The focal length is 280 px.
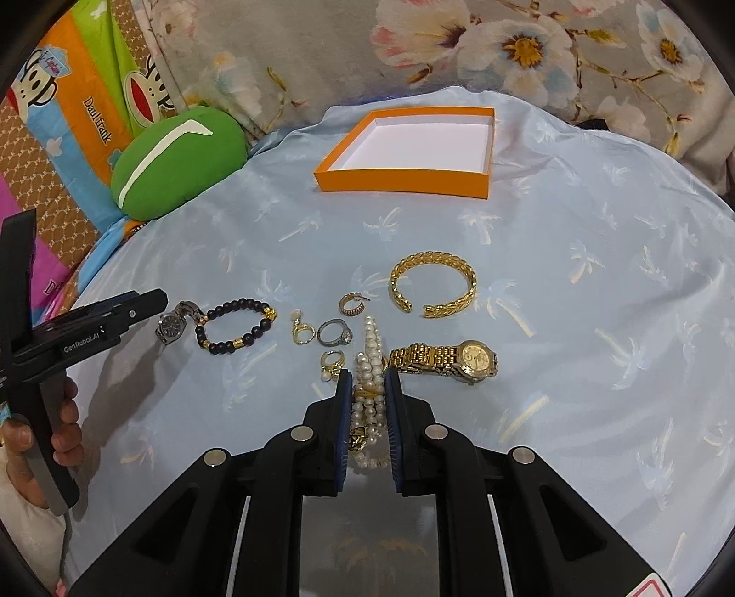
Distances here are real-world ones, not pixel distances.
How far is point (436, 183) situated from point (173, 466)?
333 mm

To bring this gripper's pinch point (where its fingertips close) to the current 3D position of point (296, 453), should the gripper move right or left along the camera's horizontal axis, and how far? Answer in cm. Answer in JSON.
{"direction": "left", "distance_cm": 2.1}

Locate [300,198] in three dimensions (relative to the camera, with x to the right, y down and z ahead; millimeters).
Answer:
(-87, -139, 334)

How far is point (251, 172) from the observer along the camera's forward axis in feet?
1.419

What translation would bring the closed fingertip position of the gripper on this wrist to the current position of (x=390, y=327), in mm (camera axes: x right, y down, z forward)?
(12, -25, 47)

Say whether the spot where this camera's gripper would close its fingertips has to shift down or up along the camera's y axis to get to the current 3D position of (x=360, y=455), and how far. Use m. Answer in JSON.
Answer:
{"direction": "down", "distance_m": 0.032}

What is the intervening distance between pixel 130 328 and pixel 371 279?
0.896 ft

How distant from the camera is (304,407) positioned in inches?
5.90

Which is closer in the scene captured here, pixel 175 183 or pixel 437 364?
pixel 437 364

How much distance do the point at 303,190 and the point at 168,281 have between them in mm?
209

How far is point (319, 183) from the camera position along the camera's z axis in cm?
32.6

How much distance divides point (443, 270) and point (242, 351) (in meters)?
0.155

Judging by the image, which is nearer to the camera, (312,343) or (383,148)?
(312,343)

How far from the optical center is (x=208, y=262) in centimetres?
28.0

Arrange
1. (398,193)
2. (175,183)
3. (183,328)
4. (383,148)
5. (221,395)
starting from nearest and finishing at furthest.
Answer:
(221,395)
(183,328)
(398,193)
(383,148)
(175,183)

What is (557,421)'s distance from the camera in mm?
114

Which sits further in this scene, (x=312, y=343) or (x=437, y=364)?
(x=312, y=343)

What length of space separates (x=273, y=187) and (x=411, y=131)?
0.756ft

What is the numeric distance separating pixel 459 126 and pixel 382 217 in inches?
9.86

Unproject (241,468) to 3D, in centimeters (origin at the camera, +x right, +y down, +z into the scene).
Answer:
(-3.7, 4.6, 6.7)

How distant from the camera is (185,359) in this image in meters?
0.190

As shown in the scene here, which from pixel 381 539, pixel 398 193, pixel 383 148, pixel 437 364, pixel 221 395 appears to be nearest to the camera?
pixel 381 539

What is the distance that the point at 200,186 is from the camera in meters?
0.483

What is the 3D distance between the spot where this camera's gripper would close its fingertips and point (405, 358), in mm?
29

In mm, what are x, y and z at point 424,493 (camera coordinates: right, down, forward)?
(15, 51, 66)

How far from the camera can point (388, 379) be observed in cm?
11.2

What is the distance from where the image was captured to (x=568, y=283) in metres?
0.170
